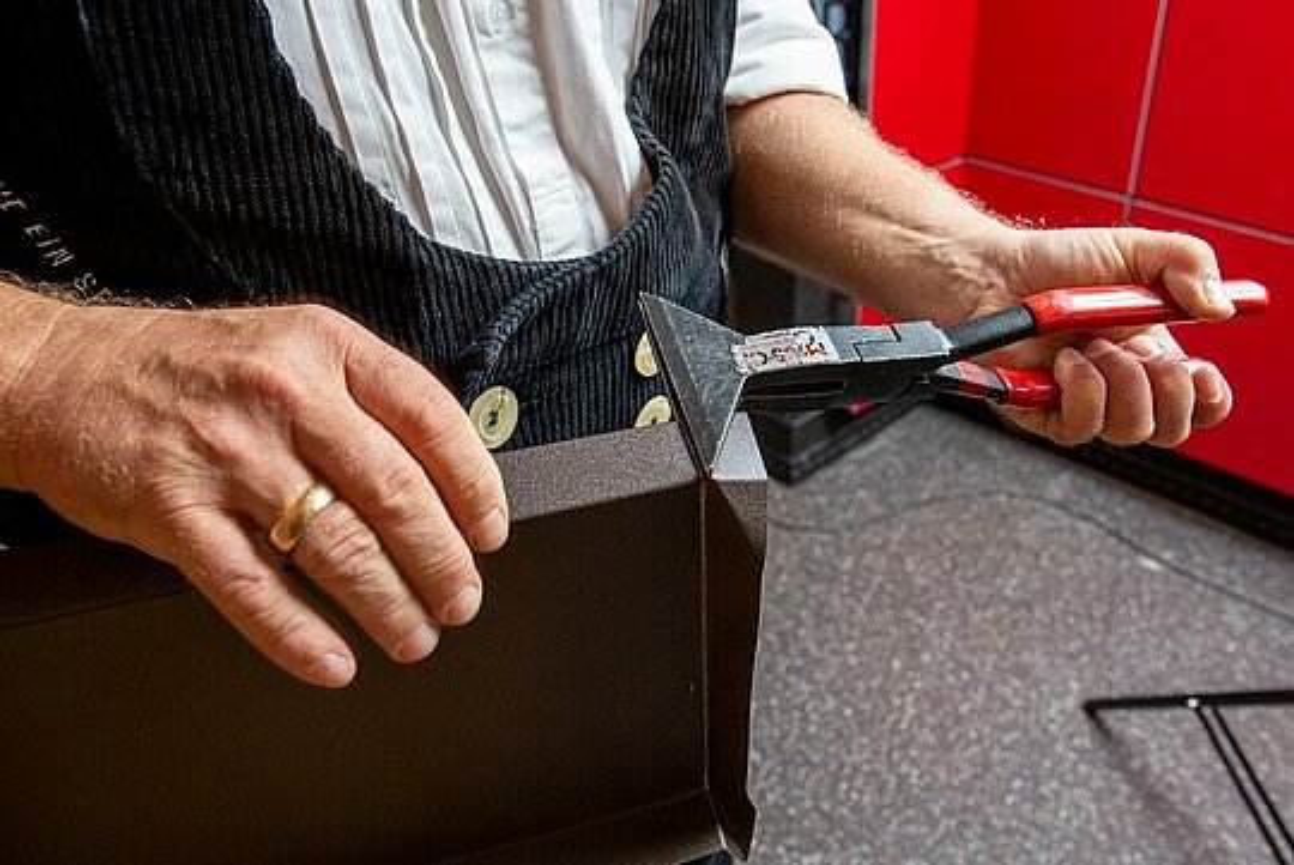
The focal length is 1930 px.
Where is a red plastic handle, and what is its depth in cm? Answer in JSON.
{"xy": [1127, 305], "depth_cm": 79.0}
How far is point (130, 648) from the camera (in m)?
0.605
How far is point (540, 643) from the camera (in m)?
0.651
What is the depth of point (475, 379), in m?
0.735
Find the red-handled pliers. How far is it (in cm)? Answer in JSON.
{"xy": [942, 353], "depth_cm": 74.8}
